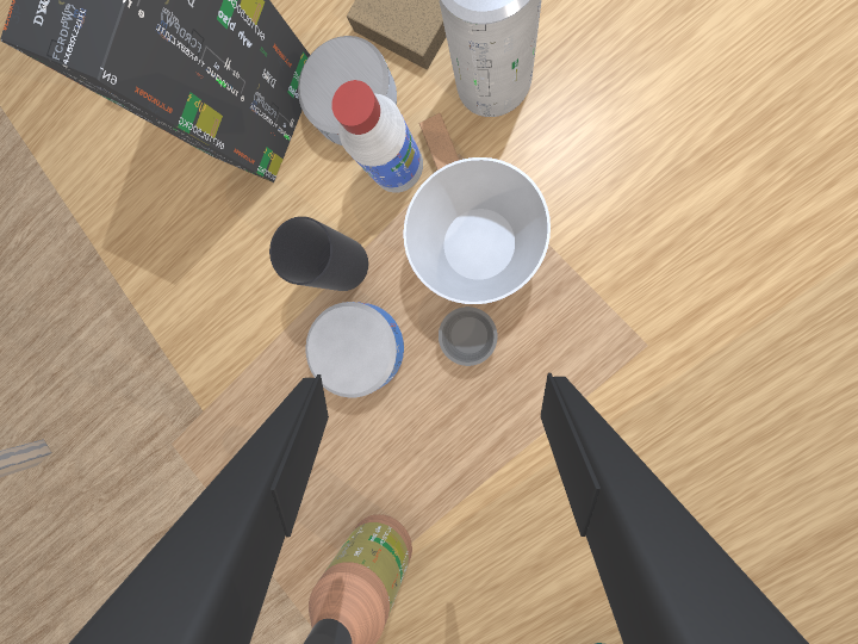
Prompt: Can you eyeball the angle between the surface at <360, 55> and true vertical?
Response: 90 deg

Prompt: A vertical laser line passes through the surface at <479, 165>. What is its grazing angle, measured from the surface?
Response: 19 deg

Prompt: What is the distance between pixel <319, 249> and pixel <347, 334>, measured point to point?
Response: 3.6 inches

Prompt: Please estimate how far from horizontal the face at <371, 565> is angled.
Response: 90 deg

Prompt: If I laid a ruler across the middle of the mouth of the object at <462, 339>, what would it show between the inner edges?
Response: 1.8 inches

